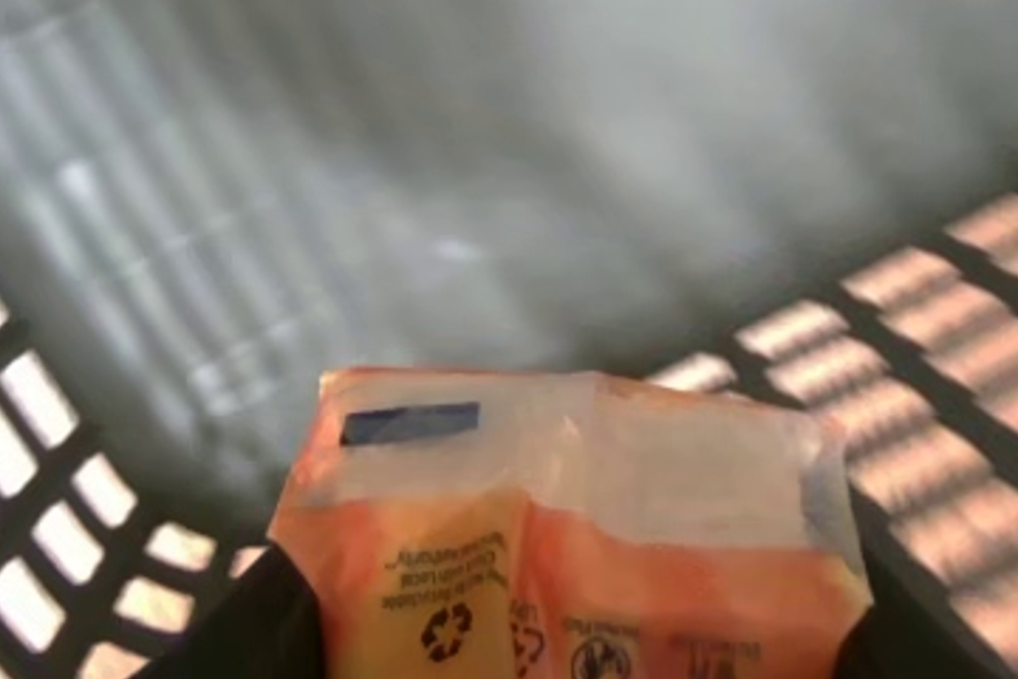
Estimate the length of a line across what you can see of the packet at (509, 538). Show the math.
Physical span ≈ 4.8 cm
Edges: (272, 538), (852, 538)
Span in pixels = 852 - 272 = 580 px
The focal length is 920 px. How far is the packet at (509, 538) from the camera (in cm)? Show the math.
Distance from the camera = focal length * physical span / span in pixels = 920 * 4.8 / 580 = 7.6 cm
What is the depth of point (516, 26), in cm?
26.9
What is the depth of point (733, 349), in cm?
27.5
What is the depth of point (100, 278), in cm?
27.0
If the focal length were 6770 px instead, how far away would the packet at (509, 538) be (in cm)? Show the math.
Distance from the camera = focal length * physical span / span in pixels = 6770 * 4.8 / 580 = 56.0 cm
